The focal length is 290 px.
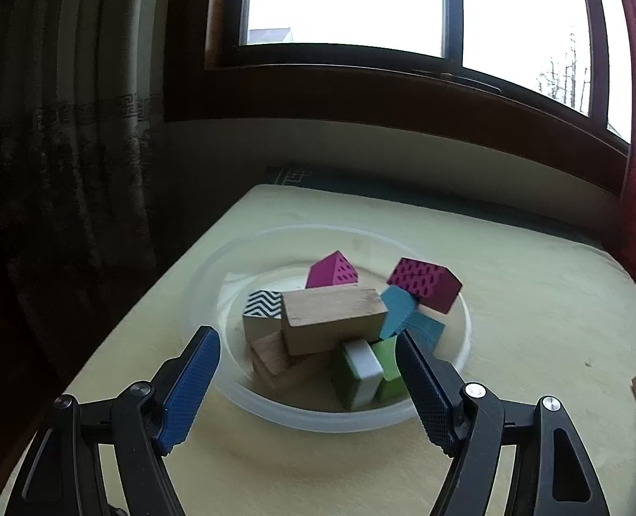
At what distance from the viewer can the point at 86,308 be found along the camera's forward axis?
0.567 metres

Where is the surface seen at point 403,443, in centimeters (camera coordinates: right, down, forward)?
(5.3, 11.3, 14.6)

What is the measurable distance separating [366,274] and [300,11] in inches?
24.24

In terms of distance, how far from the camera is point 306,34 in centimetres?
51.5

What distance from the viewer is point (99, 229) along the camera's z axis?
21.00 inches

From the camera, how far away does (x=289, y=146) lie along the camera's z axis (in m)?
0.557

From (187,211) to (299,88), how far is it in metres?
0.406

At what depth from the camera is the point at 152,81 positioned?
1.511 feet

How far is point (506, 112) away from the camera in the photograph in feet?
1.401

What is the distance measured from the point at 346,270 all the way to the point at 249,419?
138 millimetres

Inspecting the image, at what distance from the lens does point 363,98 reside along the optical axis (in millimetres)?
474

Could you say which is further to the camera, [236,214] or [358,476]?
[236,214]

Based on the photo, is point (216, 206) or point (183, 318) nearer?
point (183, 318)

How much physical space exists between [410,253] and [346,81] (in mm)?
367

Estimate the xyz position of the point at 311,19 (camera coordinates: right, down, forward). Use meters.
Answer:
(-0.008, -0.538, 0.495)

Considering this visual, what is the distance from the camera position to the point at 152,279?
606 mm

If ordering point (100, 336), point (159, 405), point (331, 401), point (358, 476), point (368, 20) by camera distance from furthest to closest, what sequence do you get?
1. point (100, 336)
2. point (368, 20)
3. point (331, 401)
4. point (358, 476)
5. point (159, 405)

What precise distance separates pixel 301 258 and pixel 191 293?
0.130 m

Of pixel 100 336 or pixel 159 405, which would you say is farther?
pixel 100 336

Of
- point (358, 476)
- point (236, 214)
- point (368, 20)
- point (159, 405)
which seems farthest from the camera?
point (368, 20)

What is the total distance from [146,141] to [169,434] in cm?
61.8

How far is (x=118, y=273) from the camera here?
23.65 inches

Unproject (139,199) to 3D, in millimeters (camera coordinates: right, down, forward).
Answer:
(-374, -123, 520)
